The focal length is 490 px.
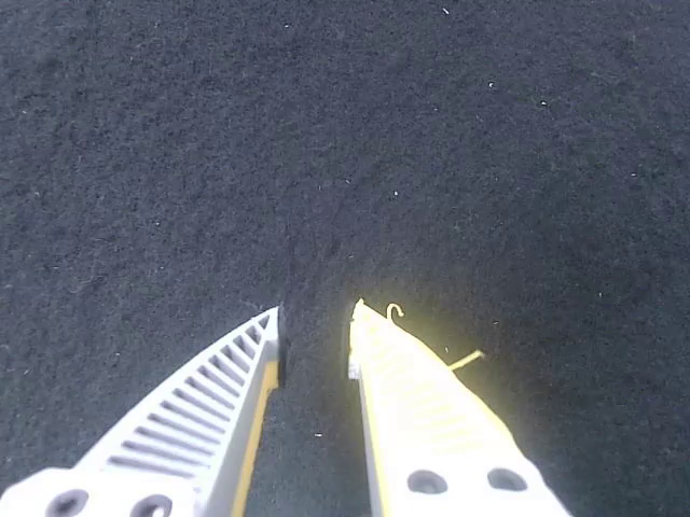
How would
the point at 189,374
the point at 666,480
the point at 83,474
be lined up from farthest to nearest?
the point at 666,480
the point at 189,374
the point at 83,474

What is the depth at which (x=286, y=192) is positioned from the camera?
0.189 meters

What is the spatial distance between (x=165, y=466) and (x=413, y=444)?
42 mm

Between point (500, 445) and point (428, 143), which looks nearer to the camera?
point (500, 445)

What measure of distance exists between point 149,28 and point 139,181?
0.081 m

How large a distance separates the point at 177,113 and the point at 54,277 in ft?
0.263

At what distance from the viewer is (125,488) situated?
0.234ft

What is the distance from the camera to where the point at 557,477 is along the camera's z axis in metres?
0.151

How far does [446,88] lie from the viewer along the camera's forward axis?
211 mm

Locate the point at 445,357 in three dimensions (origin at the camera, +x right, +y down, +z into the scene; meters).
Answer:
(0.038, 0.036, 0.165)

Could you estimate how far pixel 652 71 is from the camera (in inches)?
8.50

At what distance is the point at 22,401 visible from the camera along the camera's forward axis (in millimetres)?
158

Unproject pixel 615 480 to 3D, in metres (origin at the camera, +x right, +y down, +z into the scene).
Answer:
(0.086, 0.070, 0.150)

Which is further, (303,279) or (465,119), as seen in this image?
(465,119)

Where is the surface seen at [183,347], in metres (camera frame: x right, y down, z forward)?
(-0.050, 0.032, 0.165)

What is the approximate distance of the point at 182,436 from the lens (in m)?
0.088

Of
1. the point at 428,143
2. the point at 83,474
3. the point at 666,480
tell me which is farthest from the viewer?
the point at 428,143

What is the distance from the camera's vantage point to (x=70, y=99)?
206mm

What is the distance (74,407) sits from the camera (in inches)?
6.19

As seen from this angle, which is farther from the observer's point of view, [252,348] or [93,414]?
[93,414]

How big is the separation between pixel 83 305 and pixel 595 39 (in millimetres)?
241

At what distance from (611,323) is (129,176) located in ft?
0.605
